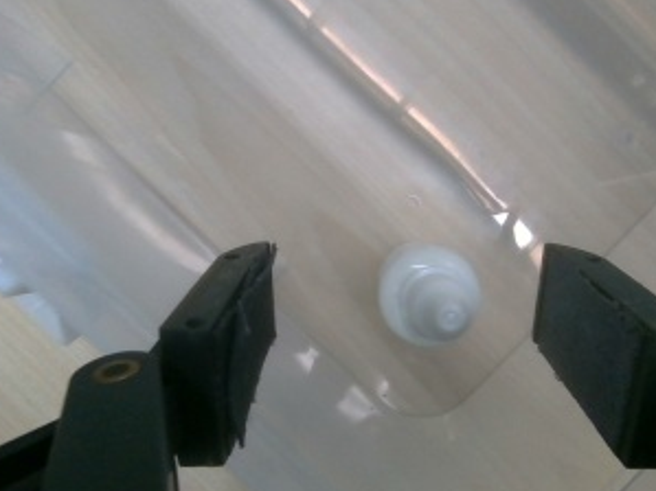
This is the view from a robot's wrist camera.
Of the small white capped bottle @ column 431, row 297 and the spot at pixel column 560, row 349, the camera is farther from the small white capped bottle @ column 431, row 297.
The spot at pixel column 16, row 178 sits twenty-one centimetres from the camera.
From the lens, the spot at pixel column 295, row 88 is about twenty centimetres away.
